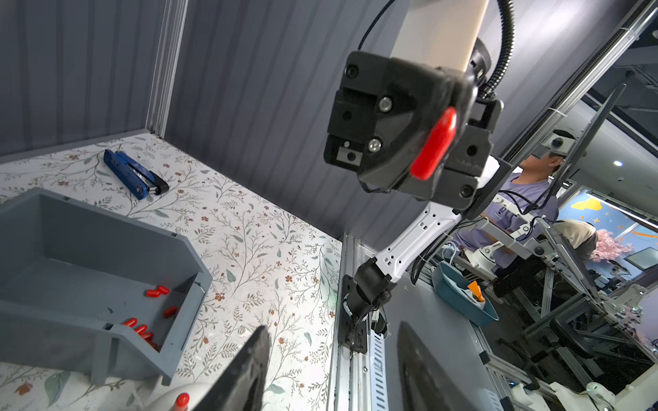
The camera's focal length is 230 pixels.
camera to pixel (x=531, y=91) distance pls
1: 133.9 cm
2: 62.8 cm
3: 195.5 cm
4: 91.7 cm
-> 2
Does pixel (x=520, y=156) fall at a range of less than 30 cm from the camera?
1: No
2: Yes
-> 1
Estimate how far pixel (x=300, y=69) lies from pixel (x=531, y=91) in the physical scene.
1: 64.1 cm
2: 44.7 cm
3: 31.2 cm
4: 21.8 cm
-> 1
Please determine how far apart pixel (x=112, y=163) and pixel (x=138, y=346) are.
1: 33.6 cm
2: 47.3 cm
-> 2
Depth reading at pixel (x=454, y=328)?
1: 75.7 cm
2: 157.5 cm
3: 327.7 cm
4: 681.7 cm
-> 1
